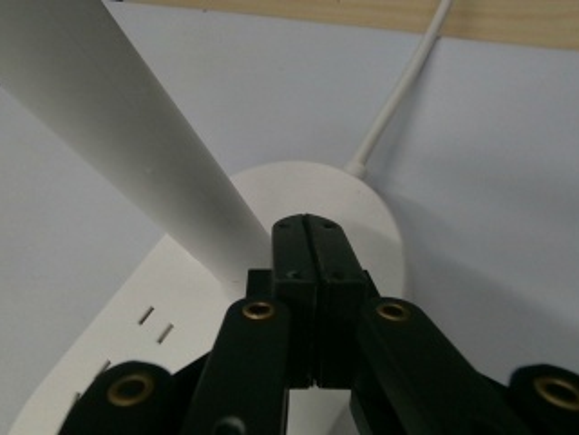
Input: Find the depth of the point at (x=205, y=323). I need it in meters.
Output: 0.134
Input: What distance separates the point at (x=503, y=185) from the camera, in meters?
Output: 0.160
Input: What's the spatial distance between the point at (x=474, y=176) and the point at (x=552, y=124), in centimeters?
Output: 3.9
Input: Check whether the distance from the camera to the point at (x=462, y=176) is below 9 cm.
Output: Nope.
